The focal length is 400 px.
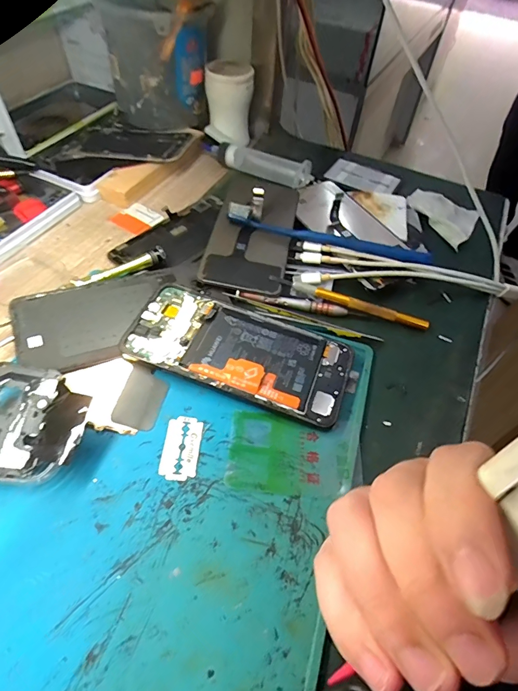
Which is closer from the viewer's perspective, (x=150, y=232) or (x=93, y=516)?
(x=93, y=516)

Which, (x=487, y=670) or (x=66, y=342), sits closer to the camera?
(x=487, y=670)

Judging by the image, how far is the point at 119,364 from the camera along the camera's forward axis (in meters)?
0.286

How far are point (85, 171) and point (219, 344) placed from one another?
28.3 centimetres

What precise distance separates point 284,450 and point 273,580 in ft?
0.243

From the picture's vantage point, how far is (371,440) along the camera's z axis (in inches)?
10.74

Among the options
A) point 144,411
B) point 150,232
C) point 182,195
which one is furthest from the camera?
point 182,195

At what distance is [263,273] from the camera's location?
1.129 feet

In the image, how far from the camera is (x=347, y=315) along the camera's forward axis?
0.335 m

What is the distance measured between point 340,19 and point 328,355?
37.43 inches

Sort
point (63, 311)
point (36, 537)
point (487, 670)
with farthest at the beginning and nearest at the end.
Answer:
1. point (63, 311)
2. point (36, 537)
3. point (487, 670)

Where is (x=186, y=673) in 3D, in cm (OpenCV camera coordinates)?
(-3.4, 15.6, 19.1)

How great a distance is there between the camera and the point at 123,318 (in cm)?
31.0

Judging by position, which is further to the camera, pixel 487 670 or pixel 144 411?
pixel 144 411

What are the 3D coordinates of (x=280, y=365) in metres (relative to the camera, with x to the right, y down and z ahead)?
(0.016, 0.014, 0.290)

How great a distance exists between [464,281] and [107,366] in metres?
0.305

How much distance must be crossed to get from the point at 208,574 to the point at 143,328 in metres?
0.169

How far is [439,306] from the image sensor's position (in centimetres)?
34.7

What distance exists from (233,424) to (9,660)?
6.35 inches

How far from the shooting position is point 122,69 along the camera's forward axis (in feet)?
1.456

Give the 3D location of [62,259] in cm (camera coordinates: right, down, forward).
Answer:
(-17.9, -7.8, 36.5)

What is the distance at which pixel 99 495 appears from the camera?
0.239m

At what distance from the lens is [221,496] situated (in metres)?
0.242
